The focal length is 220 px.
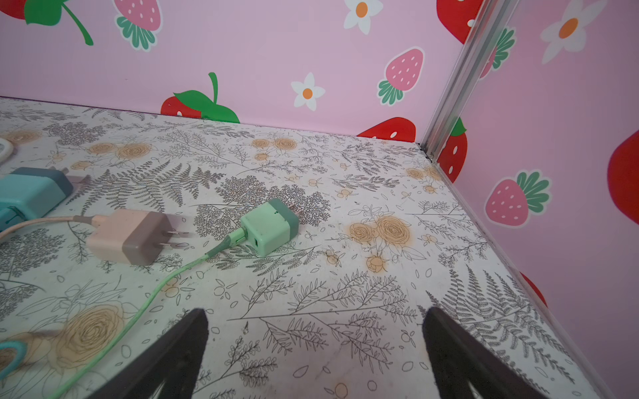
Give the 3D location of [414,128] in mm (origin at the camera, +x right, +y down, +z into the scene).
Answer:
(206, -131, 467)

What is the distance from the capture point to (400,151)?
1.403 feet

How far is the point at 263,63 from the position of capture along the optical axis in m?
0.397

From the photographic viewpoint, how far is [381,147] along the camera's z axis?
43.0cm

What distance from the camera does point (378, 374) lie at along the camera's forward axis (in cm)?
16.4

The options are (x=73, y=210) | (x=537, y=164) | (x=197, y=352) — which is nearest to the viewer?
(x=197, y=352)

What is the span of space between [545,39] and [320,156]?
1.096 feet

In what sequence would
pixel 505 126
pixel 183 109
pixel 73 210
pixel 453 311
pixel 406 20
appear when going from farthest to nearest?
1. pixel 183 109
2. pixel 406 20
3. pixel 505 126
4. pixel 73 210
5. pixel 453 311

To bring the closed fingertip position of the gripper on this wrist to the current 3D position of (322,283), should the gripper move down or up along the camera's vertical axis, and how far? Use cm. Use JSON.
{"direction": "down", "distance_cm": 2.6}

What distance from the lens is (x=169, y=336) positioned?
78 millimetres

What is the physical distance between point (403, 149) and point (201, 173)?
0.357 m

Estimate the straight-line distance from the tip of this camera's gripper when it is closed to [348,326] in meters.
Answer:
0.108

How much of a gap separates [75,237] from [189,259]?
0.111 m

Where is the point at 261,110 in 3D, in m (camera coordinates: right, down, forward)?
(-0.107, -0.159, 0.444)

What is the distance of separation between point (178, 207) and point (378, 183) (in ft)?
0.881

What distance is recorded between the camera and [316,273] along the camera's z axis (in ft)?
0.716

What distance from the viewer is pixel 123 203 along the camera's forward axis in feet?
0.812

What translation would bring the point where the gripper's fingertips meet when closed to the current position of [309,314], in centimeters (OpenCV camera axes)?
(-0.6, 4.3, 9.4)

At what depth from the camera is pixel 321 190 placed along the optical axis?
0.311 meters

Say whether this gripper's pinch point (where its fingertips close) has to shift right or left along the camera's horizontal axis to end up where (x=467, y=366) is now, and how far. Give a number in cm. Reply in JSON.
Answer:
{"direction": "right", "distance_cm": 4.8}

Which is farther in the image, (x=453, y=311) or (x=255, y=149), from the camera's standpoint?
(x=255, y=149)

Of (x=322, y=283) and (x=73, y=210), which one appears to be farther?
(x=73, y=210)

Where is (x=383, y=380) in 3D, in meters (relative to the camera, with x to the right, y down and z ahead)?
(0.049, 0.125, 0.162)

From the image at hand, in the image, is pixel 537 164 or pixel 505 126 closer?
pixel 537 164

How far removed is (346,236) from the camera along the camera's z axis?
257 mm

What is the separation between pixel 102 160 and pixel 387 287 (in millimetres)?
380

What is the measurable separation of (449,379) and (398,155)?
378 millimetres
